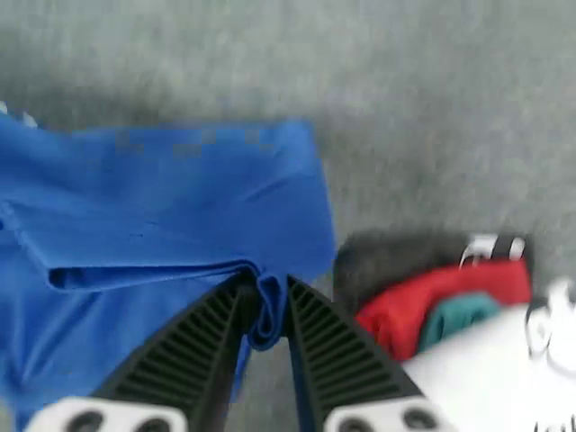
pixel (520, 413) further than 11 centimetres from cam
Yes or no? Yes
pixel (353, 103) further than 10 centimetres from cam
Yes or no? Yes
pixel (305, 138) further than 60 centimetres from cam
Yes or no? No
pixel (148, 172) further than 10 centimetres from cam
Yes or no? Yes
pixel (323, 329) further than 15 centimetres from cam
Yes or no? No
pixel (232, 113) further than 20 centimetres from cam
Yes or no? Yes
